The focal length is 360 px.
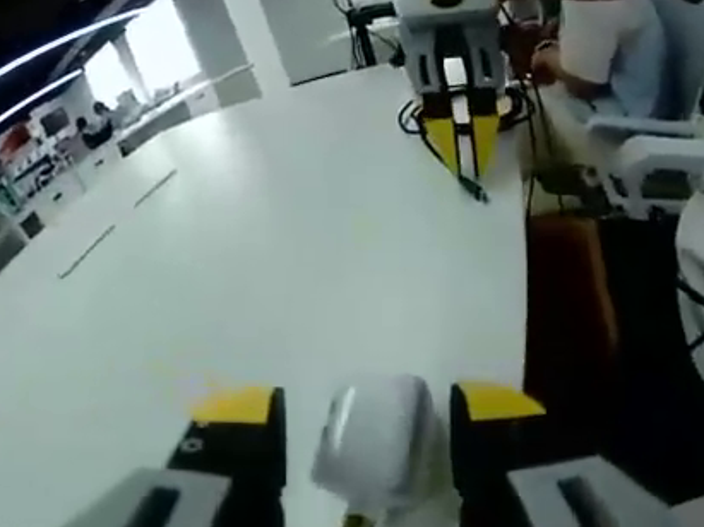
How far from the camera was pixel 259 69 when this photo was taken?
12.761 feet

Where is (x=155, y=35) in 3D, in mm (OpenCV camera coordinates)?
(-3107, -3399, 4100)

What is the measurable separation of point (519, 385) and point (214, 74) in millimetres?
4921

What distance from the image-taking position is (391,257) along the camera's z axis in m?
0.239

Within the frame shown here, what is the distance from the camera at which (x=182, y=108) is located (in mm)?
2789

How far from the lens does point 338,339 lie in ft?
0.659

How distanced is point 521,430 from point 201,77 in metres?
5.369

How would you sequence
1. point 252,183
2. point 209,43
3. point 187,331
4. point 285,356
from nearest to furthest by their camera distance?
point 285,356
point 187,331
point 252,183
point 209,43

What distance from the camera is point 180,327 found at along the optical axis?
0.823ft

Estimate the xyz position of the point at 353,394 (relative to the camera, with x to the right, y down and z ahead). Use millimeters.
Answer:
(0, 47, 124)

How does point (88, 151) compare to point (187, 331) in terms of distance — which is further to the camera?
point (88, 151)

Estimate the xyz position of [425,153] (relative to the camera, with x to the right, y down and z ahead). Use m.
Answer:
(0.073, -0.109, 0.341)

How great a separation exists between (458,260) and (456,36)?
7.32 inches

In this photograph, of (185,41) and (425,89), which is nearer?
(425,89)

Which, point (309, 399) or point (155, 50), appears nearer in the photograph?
point (309, 399)

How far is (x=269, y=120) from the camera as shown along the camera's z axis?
0.646m

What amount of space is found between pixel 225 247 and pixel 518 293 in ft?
0.826

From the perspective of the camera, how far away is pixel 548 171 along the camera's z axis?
0.860 metres

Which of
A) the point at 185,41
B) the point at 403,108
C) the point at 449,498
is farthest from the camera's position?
the point at 185,41

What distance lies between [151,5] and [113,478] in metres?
6.104

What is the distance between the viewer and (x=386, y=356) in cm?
18.2

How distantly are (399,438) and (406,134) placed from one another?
352 millimetres

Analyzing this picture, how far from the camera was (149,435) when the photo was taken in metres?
0.179
